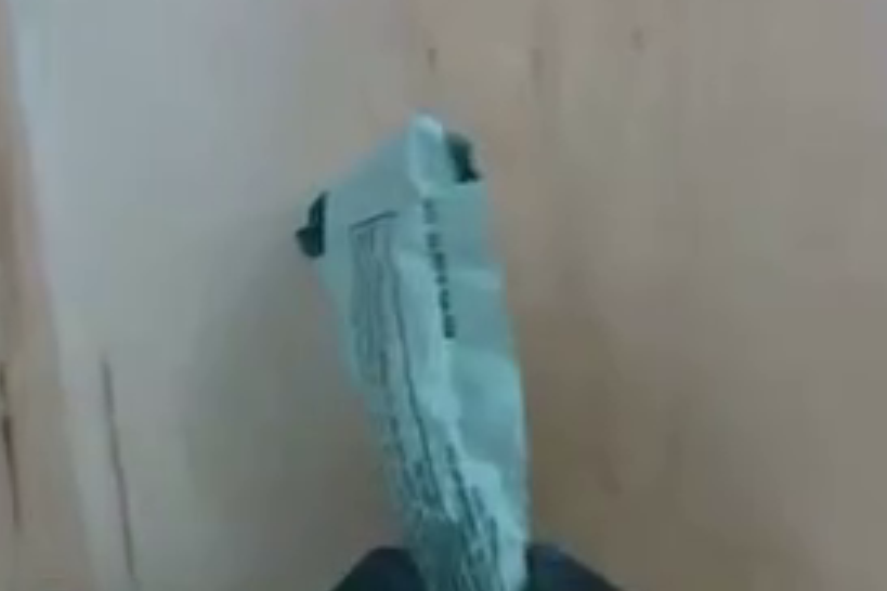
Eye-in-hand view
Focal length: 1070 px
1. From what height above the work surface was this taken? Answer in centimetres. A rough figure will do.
11 cm
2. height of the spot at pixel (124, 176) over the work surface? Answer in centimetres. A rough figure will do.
0 cm
